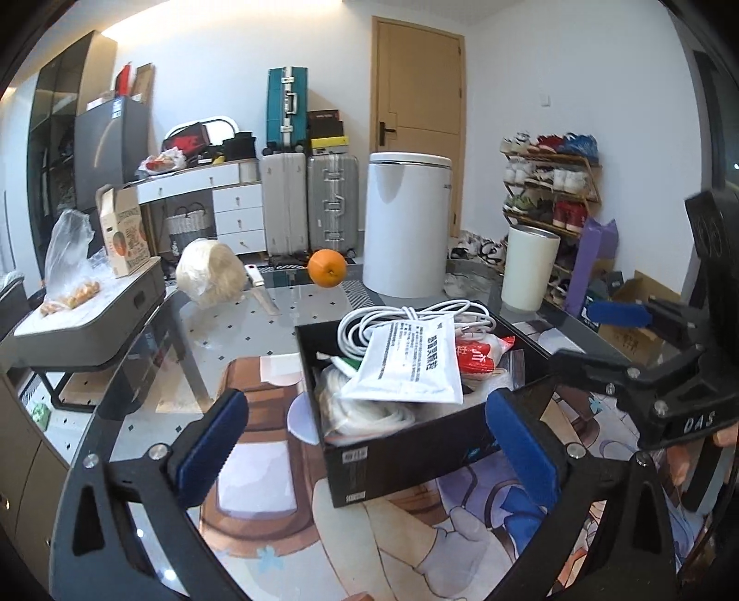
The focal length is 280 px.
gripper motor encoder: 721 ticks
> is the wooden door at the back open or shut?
it's shut
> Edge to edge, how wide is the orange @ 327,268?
0.065 m.
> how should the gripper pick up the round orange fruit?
gently, without squeezing hard
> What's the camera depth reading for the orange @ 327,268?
0.442 m.
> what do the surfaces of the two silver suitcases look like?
they have vertical ridges running down them.
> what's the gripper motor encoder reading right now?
the gripper motor encoder reads 721 ticks.
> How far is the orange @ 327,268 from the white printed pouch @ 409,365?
0.303 m.
